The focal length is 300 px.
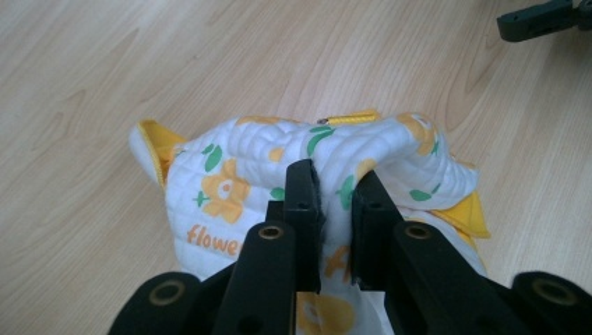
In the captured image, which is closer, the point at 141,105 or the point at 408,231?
the point at 408,231

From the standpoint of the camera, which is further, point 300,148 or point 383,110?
point 383,110

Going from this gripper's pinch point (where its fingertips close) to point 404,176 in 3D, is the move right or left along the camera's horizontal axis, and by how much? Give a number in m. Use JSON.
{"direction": "right", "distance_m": 0.034}

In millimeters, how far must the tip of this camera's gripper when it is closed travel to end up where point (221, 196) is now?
59

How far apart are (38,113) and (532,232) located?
0.388 metres

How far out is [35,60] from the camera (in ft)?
0.849

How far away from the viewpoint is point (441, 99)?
240 mm

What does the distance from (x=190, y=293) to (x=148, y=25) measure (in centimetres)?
28.0

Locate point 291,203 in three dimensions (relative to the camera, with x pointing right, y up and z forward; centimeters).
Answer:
(-0.1, -1.0, 8.1)

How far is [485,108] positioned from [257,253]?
24.3cm

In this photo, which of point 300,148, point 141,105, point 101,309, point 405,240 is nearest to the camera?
point 405,240

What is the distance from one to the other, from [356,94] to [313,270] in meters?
0.190

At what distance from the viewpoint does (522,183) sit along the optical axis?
22.0 cm

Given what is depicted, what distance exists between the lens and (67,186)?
22.6 centimetres

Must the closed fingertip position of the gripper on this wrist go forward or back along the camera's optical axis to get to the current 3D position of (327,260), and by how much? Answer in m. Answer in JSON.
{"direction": "back", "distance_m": 0.023}

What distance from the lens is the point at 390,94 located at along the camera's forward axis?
0.795 ft

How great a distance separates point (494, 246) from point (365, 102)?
5.46 inches

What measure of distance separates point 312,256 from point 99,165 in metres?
0.217

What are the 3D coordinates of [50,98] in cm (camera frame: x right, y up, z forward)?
(-20.2, 5.7, 24.8)

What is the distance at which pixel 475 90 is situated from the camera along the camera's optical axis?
0.242 m

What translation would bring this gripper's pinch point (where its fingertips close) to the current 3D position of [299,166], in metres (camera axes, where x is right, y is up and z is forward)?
(-0.009, 0.007, -0.008)

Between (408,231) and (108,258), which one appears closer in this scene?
(408,231)

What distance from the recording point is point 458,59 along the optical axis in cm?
25.0

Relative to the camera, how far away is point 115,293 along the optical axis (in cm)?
20.3

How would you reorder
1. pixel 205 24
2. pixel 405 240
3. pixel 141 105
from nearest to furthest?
pixel 405 240 < pixel 141 105 < pixel 205 24

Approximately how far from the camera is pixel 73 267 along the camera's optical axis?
20.9 cm

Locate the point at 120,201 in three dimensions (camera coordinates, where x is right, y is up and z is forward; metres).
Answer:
(-0.128, -0.026, 0.222)
